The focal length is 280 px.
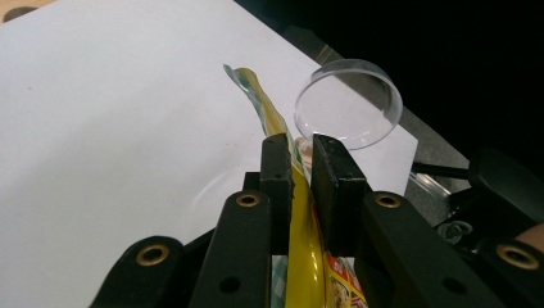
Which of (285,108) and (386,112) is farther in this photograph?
(285,108)

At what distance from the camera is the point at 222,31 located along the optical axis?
0.402 meters

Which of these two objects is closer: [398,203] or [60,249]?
[398,203]

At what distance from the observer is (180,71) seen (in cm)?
34.7

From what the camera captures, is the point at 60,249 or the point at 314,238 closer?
the point at 314,238

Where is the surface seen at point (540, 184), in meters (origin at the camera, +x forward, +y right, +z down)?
(0.389, 0.380, 0.043)

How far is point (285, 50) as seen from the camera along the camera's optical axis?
43.5 cm

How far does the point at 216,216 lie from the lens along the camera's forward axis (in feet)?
0.948

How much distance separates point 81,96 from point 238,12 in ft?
0.855

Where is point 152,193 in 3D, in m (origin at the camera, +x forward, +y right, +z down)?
(0.275, -0.118, 0.039)

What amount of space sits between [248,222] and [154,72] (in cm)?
32.1

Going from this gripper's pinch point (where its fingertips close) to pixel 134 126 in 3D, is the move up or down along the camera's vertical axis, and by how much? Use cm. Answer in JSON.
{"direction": "up", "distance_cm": 3.6}

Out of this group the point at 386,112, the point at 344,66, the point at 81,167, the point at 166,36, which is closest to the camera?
the point at 344,66

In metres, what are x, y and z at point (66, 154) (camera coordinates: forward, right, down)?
(0.260, -0.193, 0.001)

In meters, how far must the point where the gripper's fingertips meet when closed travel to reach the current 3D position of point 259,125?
0.250

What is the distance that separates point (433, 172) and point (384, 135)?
51.93 inches

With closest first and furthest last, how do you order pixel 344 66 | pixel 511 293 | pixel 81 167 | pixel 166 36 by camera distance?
pixel 511 293 → pixel 344 66 → pixel 81 167 → pixel 166 36

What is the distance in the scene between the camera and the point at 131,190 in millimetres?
269

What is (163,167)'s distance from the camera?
289 mm

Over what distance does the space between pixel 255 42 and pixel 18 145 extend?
0.310m

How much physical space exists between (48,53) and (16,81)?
1.76 inches

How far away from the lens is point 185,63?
1.162ft

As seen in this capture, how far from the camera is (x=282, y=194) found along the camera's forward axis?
0.261 feet

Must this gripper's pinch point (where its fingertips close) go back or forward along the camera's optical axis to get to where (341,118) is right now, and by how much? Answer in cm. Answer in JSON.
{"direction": "forward", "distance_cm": 11.5}

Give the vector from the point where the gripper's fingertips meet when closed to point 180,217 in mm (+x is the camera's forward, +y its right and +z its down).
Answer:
(163, -100, 57)

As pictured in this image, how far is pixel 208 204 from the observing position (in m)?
0.291

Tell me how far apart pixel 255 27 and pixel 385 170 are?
29.3 centimetres
